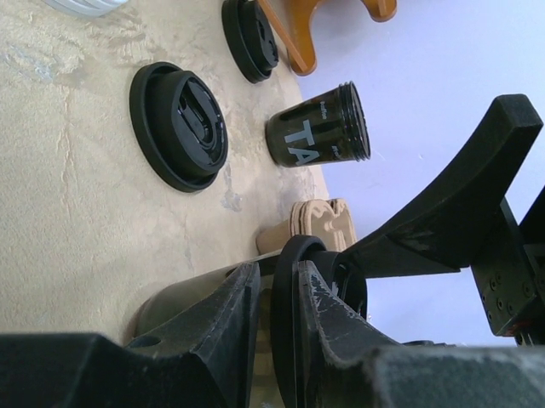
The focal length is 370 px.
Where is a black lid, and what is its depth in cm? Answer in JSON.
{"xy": [177, 119], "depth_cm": 22.3}
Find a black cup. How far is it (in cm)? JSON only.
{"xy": [315, 132], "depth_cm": 38.9}
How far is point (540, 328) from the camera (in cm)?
15.8
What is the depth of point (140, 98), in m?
0.213
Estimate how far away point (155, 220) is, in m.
0.218
